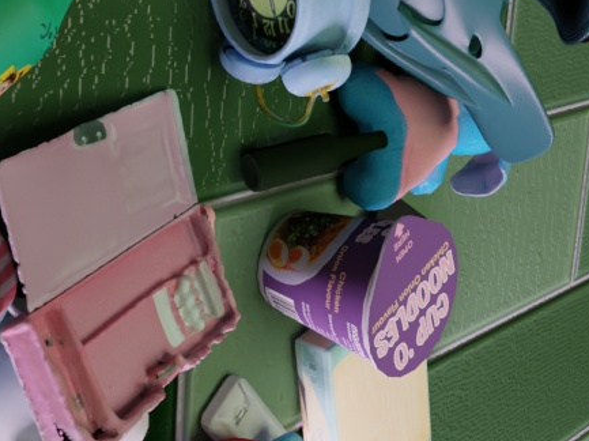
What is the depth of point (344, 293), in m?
0.907
